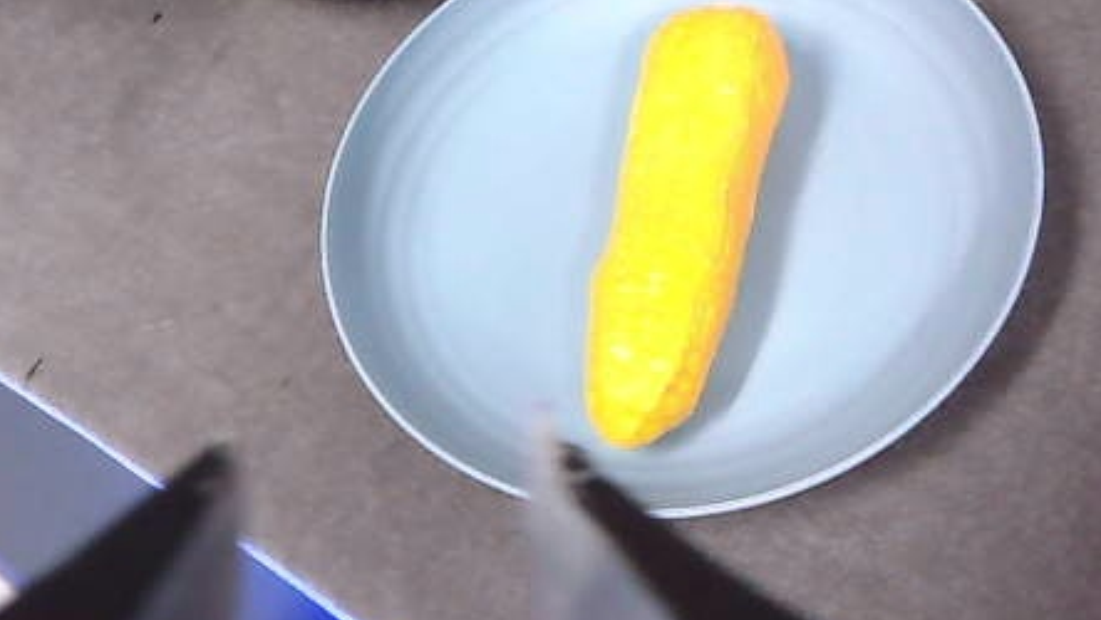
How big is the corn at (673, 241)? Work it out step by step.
Real size ≈ 12.6 cm
Edges: (623, 444), (732, 8)
Apparent size = √((732 − 623)² + (444 − 8)²) = 449 px
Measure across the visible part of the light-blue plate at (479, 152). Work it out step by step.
Real size ≈ 19.8 cm
Edges: (326, 210), (1040, 210)
Apparent size = 1040 − 326 = 714 px
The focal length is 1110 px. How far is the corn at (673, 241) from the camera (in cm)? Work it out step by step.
Depth = focal length × real size / apparent size = 1110 × 12.6 / 449 = 31.1 cm
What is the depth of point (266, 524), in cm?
33.7
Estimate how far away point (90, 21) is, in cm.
47.9
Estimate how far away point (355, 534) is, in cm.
32.5
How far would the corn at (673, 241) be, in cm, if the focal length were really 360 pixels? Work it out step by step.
Depth = focal length × real size / apparent size = 360 × 12.6 / 449 = 10.1 cm
